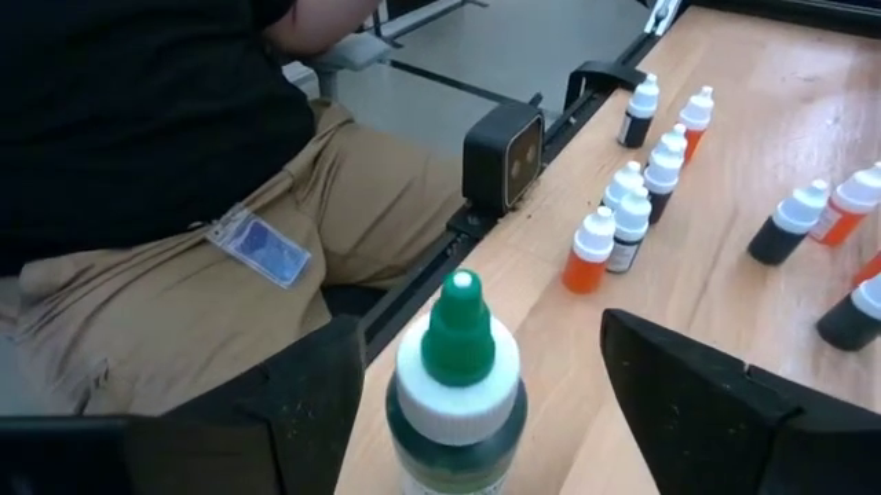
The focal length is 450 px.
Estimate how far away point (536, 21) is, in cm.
258.8
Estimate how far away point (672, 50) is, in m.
0.43
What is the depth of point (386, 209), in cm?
53.9
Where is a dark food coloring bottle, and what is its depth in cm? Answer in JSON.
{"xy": [788, 226], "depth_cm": 22.3}
